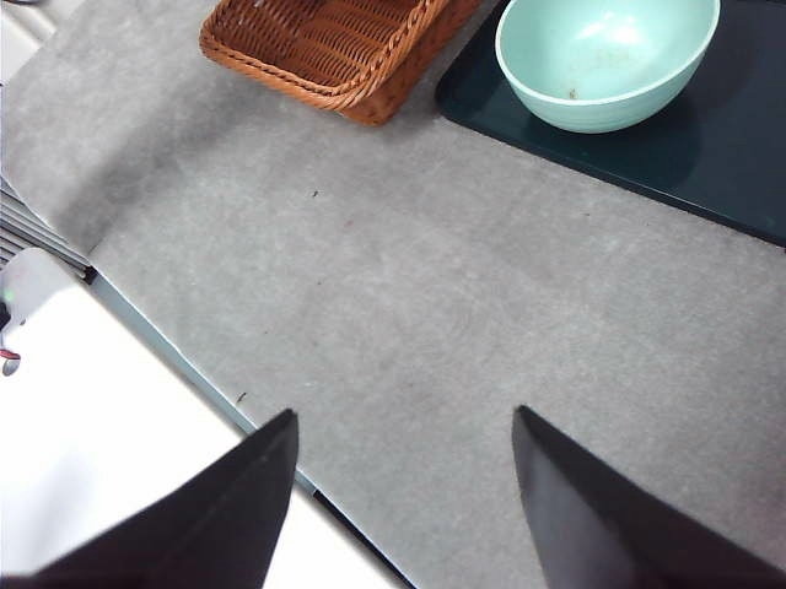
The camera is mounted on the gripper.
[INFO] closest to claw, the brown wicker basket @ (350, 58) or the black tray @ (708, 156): The black tray.
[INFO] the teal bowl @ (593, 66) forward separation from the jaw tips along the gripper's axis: 29 cm.
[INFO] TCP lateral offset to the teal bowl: 13 cm right.
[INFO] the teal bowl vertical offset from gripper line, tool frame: 8 cm up.
